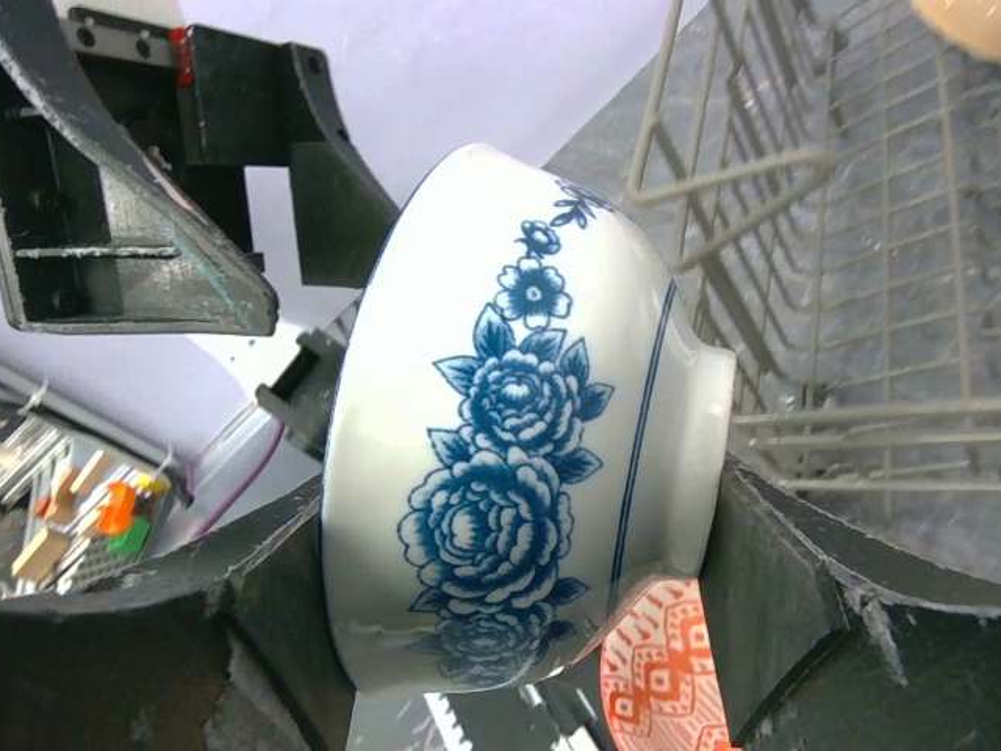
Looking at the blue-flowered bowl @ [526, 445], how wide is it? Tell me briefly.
Roughly 6.4cm.
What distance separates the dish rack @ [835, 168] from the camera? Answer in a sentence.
The depth is 49.8cm.
